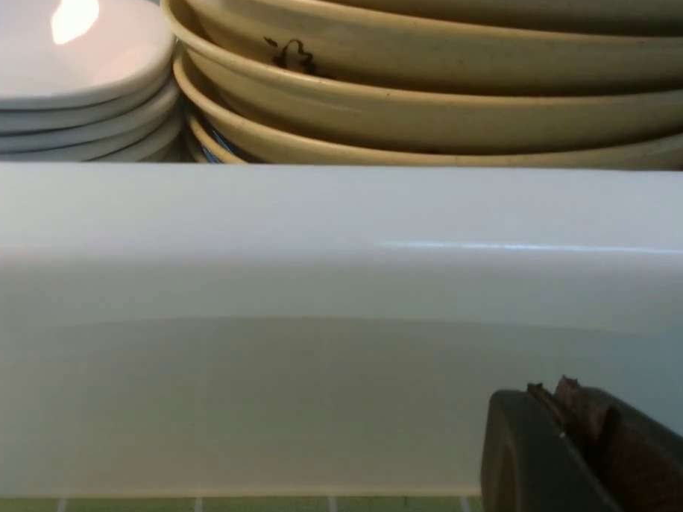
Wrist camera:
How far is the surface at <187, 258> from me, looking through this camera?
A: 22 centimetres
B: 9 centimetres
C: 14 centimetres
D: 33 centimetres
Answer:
C
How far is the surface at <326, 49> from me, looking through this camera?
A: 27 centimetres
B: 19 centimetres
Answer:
B
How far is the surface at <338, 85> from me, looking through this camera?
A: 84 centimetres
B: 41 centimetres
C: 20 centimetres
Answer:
C
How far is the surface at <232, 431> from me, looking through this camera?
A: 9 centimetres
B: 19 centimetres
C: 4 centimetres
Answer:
B
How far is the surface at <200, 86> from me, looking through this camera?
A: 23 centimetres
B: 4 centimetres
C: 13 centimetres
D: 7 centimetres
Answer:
A
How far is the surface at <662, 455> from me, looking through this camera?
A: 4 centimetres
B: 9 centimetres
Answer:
B
